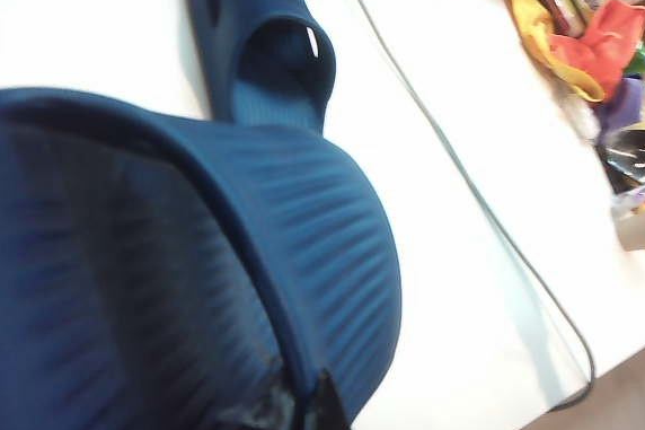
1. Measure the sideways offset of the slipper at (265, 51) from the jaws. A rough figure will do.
Laterally, the slipper at (265, 51) lies away from the gripper tips by 0.07 m left.
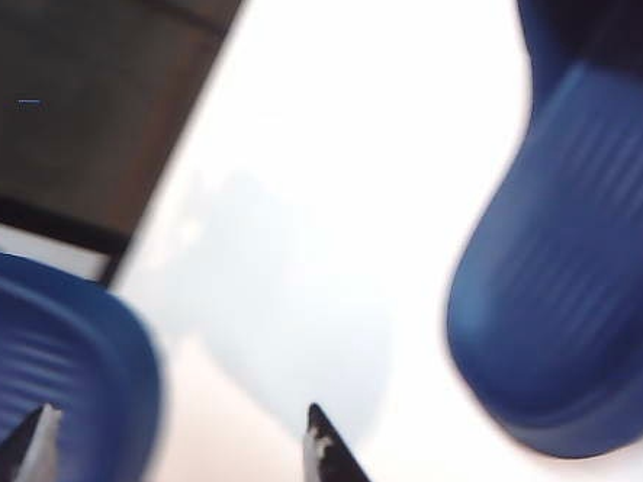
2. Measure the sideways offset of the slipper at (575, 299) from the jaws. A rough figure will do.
Laterally, the slipper at (575, 299) lies away from the gripper tips by 0.12 m right.
